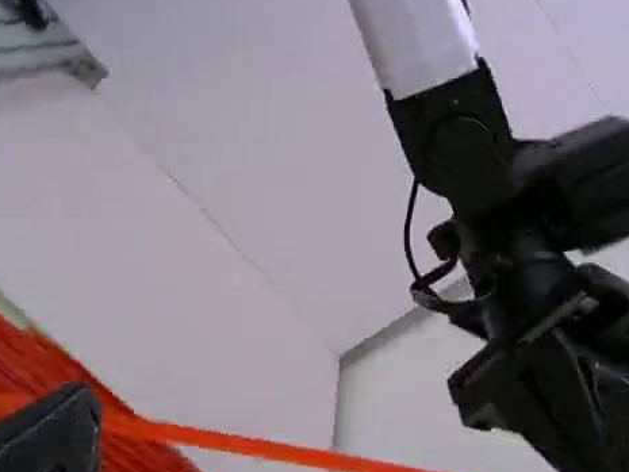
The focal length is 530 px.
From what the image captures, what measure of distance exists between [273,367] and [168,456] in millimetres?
279

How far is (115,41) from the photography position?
79.6 cm

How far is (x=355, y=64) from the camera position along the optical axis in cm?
77.9

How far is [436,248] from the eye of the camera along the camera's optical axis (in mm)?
348

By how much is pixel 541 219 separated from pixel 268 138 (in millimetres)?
589

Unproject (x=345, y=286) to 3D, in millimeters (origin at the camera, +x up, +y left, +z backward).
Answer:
(-87, -55, -930)

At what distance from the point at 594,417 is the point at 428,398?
58.9cm

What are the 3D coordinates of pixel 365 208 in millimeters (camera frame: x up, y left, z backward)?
(45, -85, -870)

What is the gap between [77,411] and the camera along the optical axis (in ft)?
0.30

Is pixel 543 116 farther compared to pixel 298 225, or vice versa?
pixel 298 225

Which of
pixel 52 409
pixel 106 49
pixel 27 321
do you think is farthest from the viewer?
pixel 106 49

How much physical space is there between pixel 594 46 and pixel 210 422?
2.389 feet

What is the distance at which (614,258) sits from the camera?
716mm

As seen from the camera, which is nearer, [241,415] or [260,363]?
[241,415]

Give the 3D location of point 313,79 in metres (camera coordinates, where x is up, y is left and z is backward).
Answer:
(0.236, 0.002, -0.793)

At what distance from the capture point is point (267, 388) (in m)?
0.75

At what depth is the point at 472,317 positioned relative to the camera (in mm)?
300

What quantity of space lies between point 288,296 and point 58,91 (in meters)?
0.48

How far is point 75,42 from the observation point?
78.9cm

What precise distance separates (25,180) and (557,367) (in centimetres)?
57.8

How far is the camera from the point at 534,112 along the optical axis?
78.1 centimetres

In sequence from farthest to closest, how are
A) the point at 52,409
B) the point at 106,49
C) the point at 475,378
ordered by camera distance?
the point at 106,49, the point at 475,378, the point at 52,409

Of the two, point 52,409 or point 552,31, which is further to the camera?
point 552,31
